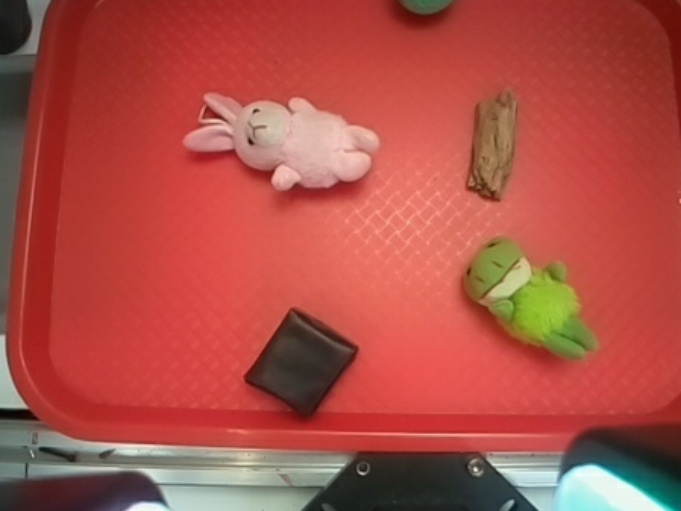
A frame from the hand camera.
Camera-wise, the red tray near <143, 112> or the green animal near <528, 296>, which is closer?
The green animal
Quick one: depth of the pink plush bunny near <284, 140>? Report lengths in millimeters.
302 millimeters
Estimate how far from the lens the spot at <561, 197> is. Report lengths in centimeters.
31 centimeters
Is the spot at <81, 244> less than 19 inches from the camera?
Yes
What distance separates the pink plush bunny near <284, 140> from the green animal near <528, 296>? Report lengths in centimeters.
17 centimeters
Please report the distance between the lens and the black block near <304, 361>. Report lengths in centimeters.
28 centimeters
